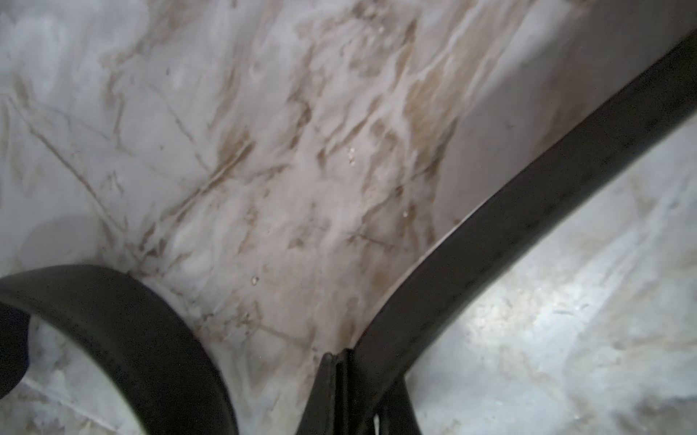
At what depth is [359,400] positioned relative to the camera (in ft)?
0.23

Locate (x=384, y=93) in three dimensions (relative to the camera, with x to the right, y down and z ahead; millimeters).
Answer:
(13, -41, 81)

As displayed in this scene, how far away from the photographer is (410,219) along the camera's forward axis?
3.32 inches

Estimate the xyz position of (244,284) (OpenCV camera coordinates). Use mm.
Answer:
(-41, 23, 101)

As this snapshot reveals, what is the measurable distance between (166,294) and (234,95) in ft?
0.28

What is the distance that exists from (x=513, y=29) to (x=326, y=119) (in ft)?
0.20

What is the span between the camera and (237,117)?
0.302ft

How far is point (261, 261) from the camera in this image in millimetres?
98

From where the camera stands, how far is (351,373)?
8.1cm

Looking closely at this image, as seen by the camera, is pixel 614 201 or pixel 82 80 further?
pixel 82 80

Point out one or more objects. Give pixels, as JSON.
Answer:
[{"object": "belt", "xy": [529, 196]}]

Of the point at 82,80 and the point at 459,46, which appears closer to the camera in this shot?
the point at 459,46

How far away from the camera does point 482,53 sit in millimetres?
74

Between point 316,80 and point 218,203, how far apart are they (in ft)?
0.19

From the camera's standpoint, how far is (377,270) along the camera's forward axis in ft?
0.29

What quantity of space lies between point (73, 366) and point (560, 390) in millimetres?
221

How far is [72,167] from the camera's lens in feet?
0.36
